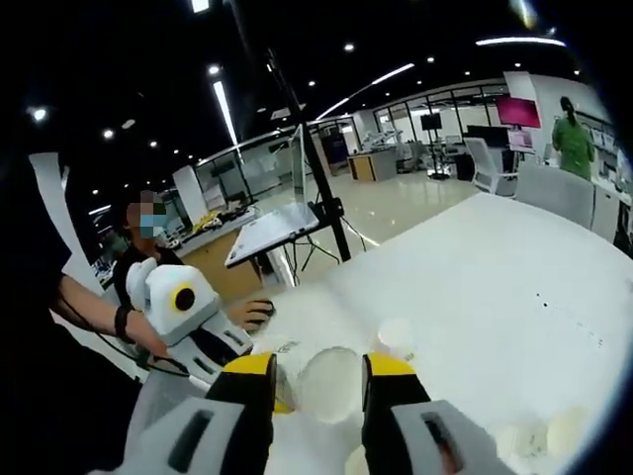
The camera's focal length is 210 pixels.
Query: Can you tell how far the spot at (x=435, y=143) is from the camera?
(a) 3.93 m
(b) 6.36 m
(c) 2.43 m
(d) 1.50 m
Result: a
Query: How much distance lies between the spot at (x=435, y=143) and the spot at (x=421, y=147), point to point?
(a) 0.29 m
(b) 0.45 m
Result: b
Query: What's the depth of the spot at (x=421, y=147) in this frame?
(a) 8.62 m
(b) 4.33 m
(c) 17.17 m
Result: b
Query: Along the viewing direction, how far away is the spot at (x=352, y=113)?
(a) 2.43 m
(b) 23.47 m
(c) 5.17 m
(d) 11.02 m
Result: c
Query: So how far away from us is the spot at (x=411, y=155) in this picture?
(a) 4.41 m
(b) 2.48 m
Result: a
